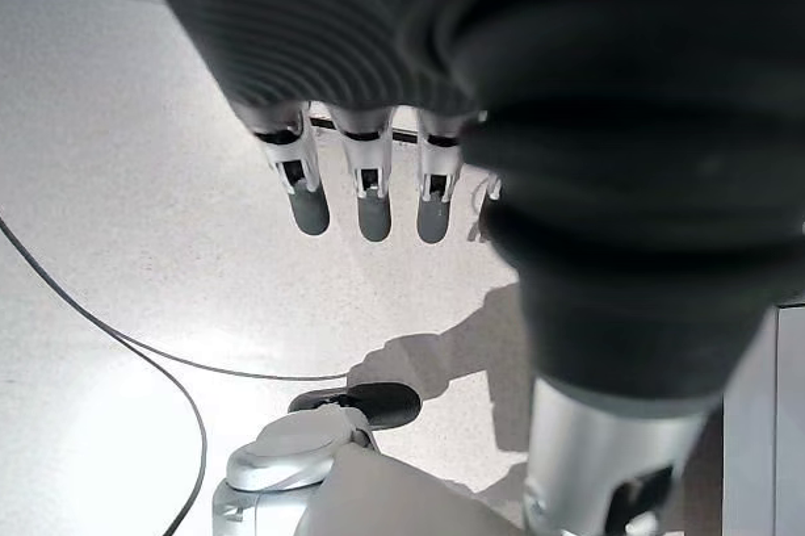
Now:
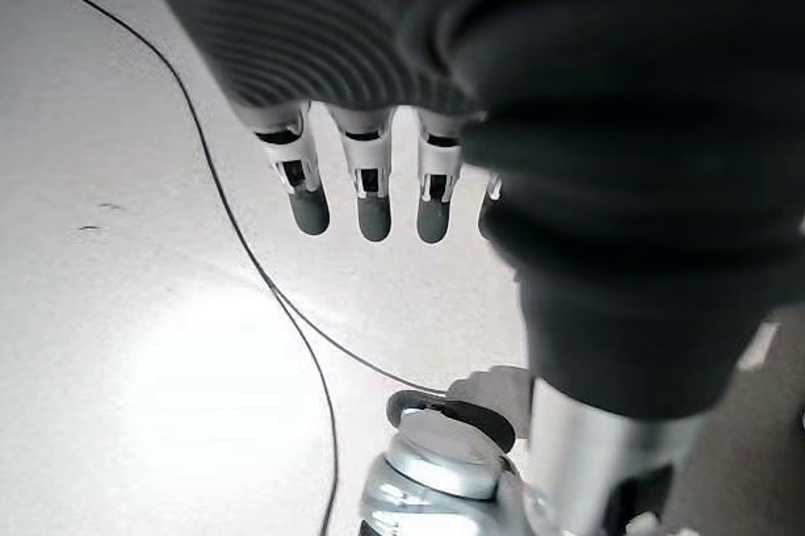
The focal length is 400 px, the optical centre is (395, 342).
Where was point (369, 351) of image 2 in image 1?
[253, 369]
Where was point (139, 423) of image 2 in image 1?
[32, 532]
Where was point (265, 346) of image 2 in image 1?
[141, 403]
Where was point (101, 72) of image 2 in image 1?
out of view
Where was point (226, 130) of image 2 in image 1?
[12, 192]
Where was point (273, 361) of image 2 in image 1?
[155, 416]
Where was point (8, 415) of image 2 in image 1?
out of view
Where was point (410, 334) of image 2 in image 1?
[288, 339]
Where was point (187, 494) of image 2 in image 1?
out of view
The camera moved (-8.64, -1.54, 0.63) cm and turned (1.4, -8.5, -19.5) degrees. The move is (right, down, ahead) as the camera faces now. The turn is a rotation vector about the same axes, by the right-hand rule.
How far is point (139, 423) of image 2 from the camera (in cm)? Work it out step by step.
Same point in image 1: (32, 532)
Lens distortion: small
Corrected for the turn = (32, 532) rotated by (-1.4, 8.5, 19.5) degrees = (88, 412)
Disparity in x = 88 - 139 = -51 px
Pixels from centre = 88 - 395 = -307 px
Depth = (focal length * move right - pixels from centre * move ahead) / disparity = (400 * (-8.64) - (-307) * 0.63) / (-51) = (-3456 - (-193.41)) / (-51) = -3262.59 / (-51) = 64.0 cm
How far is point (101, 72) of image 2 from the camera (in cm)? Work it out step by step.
Same point in image 1: out of view, so can't triangulate
Estimated depth ≈ 67.0 cm
